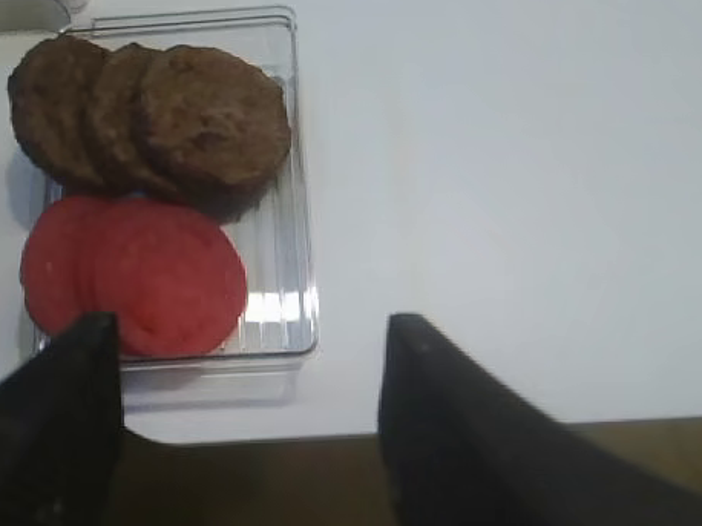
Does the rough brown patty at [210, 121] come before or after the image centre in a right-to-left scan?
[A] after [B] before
A
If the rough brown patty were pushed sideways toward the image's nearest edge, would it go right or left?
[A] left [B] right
A
